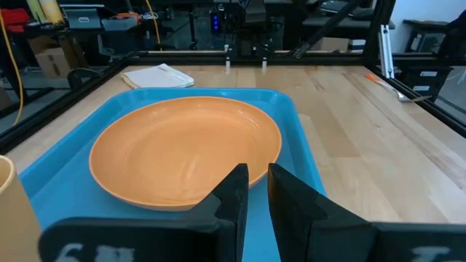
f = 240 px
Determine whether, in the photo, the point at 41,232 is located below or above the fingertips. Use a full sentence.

In the photo, the point at 41,232 is below the fingertips.

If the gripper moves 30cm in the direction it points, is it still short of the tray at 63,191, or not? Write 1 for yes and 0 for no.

0

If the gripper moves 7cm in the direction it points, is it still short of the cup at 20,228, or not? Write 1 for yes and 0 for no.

0

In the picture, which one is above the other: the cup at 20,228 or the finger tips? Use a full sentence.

The finger tips appear above the cup at 20,228 in the picture.

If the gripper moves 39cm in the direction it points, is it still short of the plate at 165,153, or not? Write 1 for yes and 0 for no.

0

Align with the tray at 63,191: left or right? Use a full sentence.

The side of the gripper that the tray at 63,191 is on is the left.

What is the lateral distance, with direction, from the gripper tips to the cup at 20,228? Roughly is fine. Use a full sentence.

The side-to-side move that centers the gripper on the cup at 20,228 is 6in to the left.

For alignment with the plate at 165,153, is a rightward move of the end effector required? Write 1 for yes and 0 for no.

0

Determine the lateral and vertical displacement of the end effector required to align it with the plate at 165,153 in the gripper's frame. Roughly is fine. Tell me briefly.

Shift 4in to the left and 4in down.

